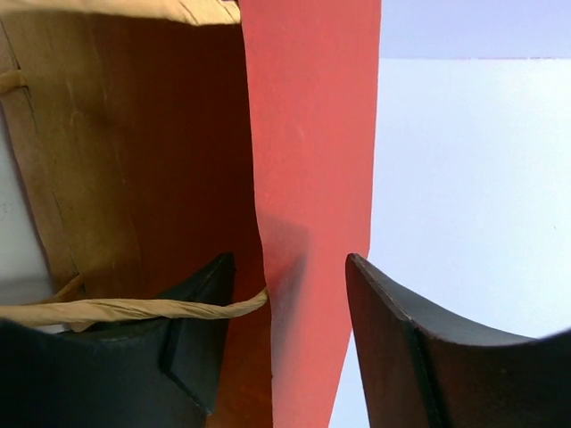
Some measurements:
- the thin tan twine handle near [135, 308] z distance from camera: 8 centimetres.
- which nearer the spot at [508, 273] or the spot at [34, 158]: The spot at [34, 158].
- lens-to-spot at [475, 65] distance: 51 centimetres.
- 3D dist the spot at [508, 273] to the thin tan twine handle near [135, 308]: 52 centimetres.
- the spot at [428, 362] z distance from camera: 6 centimetres.
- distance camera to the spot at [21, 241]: 12 centimetres.
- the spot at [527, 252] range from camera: 47 centimetres.
